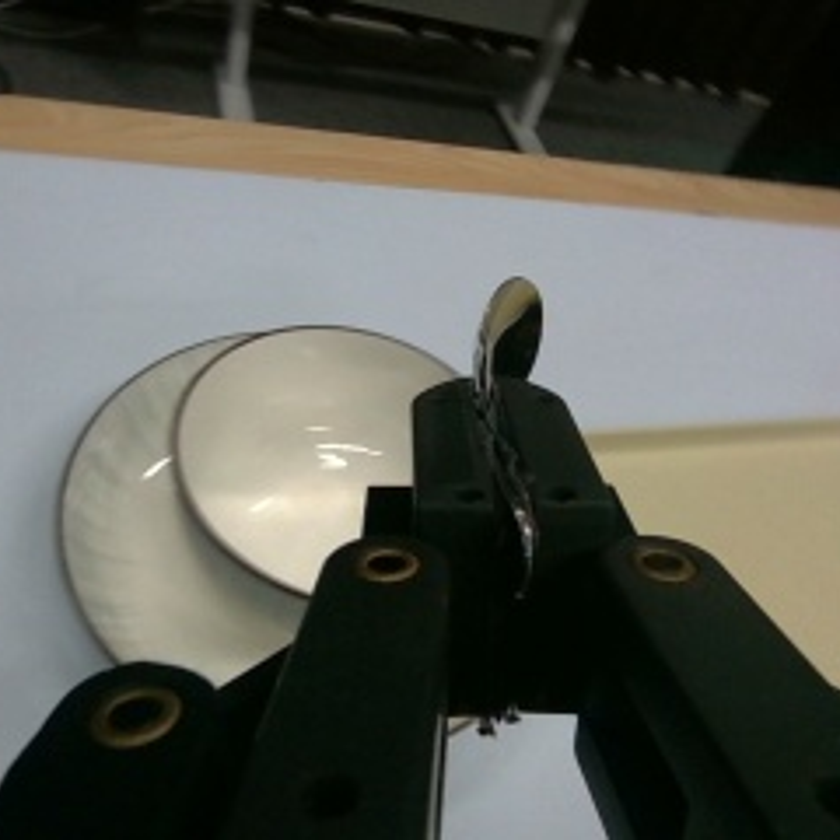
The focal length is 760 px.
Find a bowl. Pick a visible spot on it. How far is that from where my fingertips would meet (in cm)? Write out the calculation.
Where the fingertips would meet: pixel (474, 470), depth ≈ 11.4 cm
Bowl: pixel (306, 453), depth ≈ 28.8 cm
Forward = object depth - fingertip depth = 28.8 - 11.4 = 17.4 cm
Right of the fingertips ≈ -4.9 cm
Down from the fingertips ≈ 0.5 cm
Total distance = √(forward² + right² + down²) = √(17.4² + (-4.9)² + 0.5²) = 18.1 cm
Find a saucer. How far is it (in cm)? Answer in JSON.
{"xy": [127, 540], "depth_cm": 26.9}
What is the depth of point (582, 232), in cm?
52.0
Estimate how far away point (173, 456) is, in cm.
22.8
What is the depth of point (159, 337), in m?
0.350
